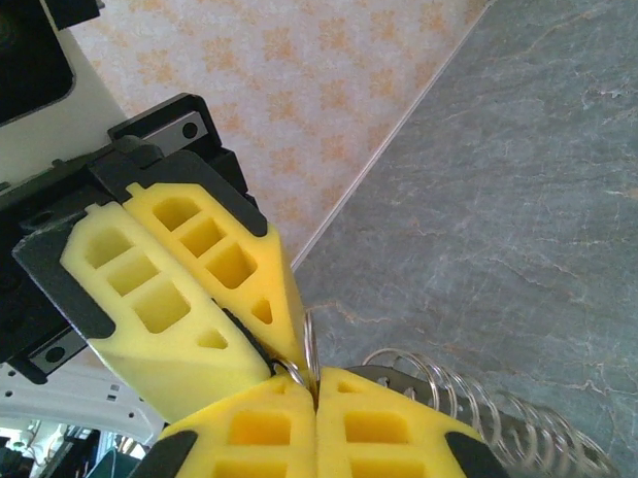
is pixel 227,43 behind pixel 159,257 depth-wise yes
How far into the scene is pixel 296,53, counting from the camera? about 64.8 centimetres
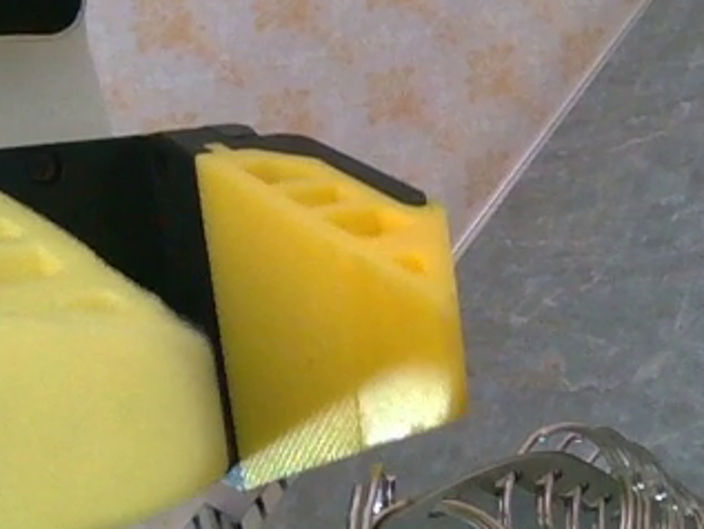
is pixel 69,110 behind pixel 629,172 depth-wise no
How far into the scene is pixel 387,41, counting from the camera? about 72.7 centimetres
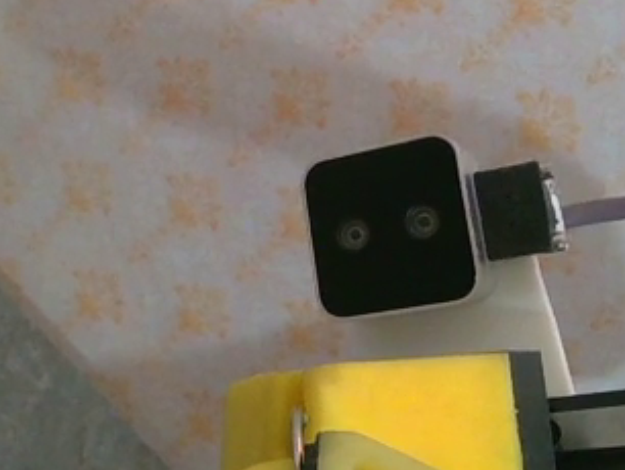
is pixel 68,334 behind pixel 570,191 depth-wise yes
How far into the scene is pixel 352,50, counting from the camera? about 61.0 centimetres
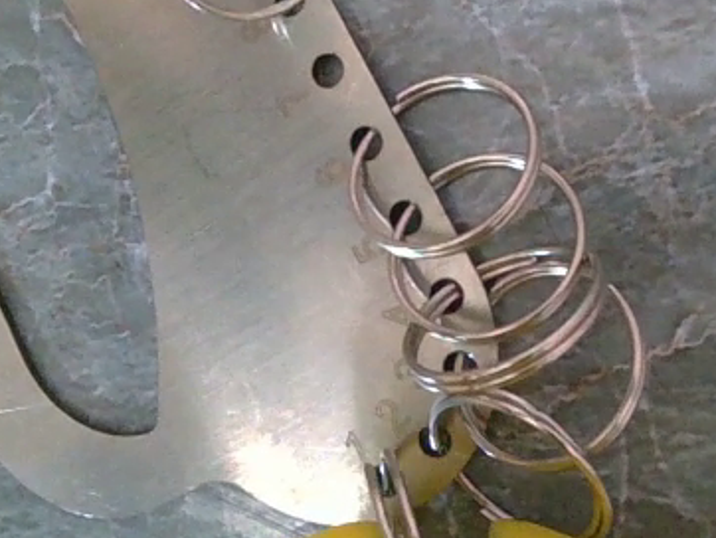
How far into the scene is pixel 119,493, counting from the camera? about 11.2 centimetres
